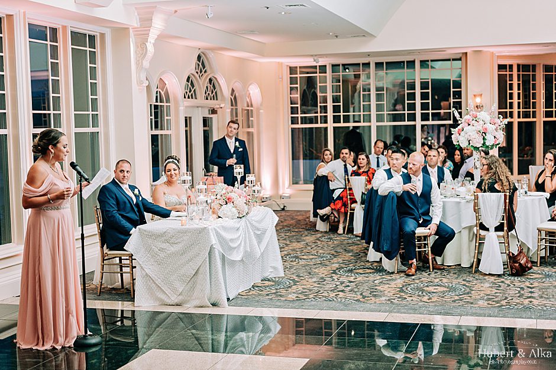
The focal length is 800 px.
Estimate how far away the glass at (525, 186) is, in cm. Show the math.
Edge pixels: (525, 176), (525, 194)
Real span ~ 22.3 cm
Span in the image = 194 - 176 = 18 px
Depth = focal length * real span / span in the image = 800 * 22.3 / 18 = 991.1 cm
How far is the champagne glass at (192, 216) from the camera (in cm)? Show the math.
Edge pixels: (191, 204), (193, 224)
Real span ~ 19.1 cm
Span in the image = sqrt((193 - 191)**2 + (224 - 204)**2) = 20 px
Depth = focal length * real span / span in the image = 800 * 19.1 / 20 = 764.0 cm
